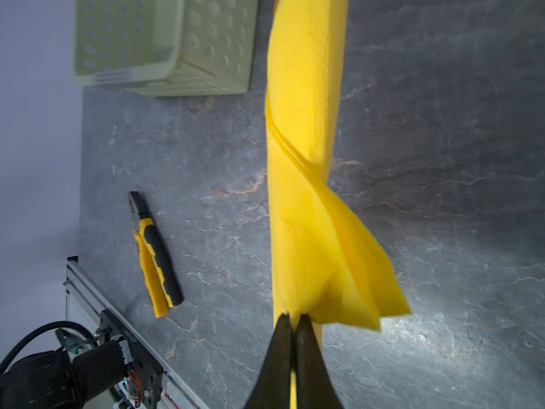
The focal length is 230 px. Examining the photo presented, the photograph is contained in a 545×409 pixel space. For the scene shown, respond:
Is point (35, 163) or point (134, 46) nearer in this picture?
point (134, 46)

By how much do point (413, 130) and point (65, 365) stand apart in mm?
494

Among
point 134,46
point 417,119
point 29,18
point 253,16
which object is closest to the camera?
point 417,119

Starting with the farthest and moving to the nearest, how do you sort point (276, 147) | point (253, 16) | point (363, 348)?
point (253, 16)
point (363, 348)
point (276, 147)

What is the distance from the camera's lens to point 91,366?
365mm

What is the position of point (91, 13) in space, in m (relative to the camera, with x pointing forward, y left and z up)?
(0.278, 0.208, 0.207)

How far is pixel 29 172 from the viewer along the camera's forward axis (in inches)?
19.71

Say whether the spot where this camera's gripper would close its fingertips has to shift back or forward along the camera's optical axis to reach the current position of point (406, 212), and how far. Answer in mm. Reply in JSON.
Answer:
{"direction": "forward", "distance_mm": 57}

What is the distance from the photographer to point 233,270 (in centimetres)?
26.0

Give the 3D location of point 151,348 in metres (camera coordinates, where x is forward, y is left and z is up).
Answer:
(0.381, 0.186, -0.209)

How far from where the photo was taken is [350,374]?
18.5 cm

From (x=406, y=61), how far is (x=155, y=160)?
329mm

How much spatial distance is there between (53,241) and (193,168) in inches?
19.54

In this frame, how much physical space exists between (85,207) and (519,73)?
0.680 m

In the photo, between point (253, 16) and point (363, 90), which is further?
point (253, 16)

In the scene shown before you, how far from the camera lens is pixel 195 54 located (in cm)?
17.4

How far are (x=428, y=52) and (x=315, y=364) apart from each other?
179 millimetres

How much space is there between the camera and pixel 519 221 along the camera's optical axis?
118mm

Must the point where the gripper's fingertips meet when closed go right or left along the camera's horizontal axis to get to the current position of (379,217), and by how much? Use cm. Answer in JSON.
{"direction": "right", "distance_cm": 7.3}

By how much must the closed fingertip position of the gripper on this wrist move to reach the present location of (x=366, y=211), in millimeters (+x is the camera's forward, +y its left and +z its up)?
(73, -65, 42)

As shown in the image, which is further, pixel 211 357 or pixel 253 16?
pixel 211 357

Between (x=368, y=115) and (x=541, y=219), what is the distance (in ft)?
0.378

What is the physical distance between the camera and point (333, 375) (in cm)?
19.4

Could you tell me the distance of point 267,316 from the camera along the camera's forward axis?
0.234m

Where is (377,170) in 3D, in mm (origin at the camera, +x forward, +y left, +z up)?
(163, -78, 23)

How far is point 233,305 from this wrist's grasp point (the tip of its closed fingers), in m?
0.183

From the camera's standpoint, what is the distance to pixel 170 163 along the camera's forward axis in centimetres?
32.4
